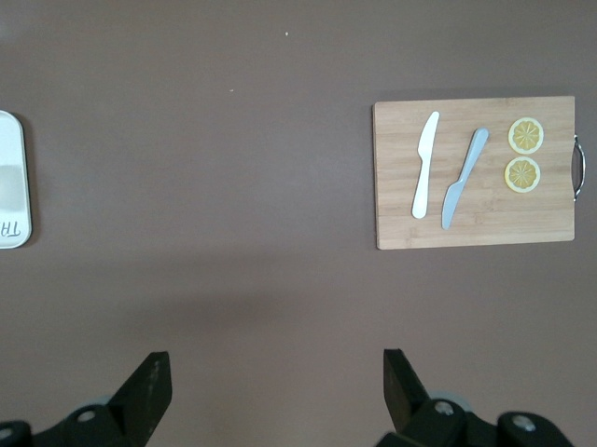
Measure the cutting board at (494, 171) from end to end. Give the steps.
Actual size ≈ 32.1 cm
Edge pixels: (375, 175), (569, 169)
Size in pixels = sqrt((569 - 375)^2 + (175 - 169)^2) = 194 px
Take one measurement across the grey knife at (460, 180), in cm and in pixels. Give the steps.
Actual size ≈ 16.5 cm
Edge pixels: (442, 223), (483, 128)
Size in pixels = sqrt((483 - 442)^2 + (223 - 128)^2) = 103 px
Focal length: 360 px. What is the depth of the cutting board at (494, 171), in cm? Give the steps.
Distance = focal length * actual size / size in pixels = 360 * 32.1 / 194 = 59.6 cm
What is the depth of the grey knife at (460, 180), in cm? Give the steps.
Distance = focal length * actual size / size in pixels = 360 * 16.5 / 103 = 57.7 cm
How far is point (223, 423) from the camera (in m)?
0.609
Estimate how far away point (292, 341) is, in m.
0.605
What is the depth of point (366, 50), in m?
0.582
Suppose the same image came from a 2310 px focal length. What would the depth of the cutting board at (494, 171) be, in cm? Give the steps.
Distance = focal length * actual size / size in pixels = 2310 * 32.1 / 194 = 382.2 cm
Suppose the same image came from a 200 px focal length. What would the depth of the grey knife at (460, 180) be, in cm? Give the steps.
Distance = focal length * actual size / size in pixels = 200 * 16.5 / 103 = 32.0 cm
